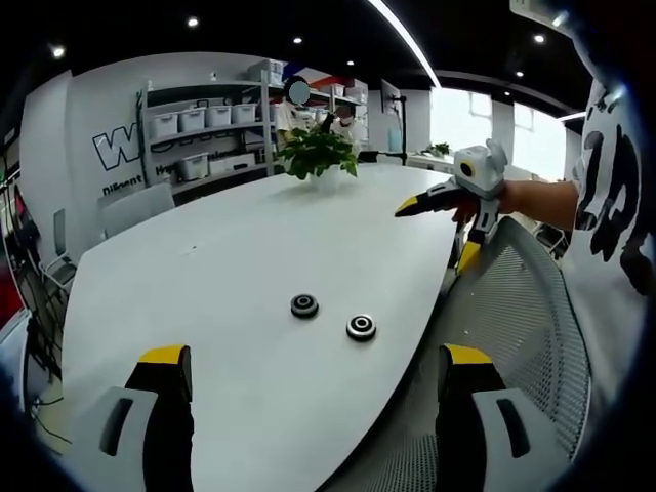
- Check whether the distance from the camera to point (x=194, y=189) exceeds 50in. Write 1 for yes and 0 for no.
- 1
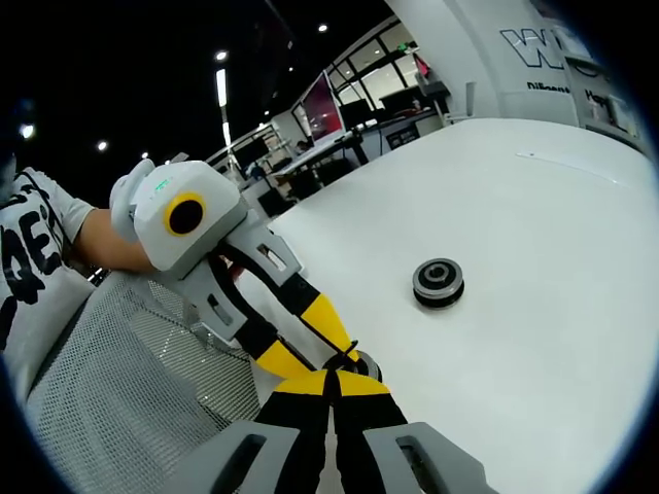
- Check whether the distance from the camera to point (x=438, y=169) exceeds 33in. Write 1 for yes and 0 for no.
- 0
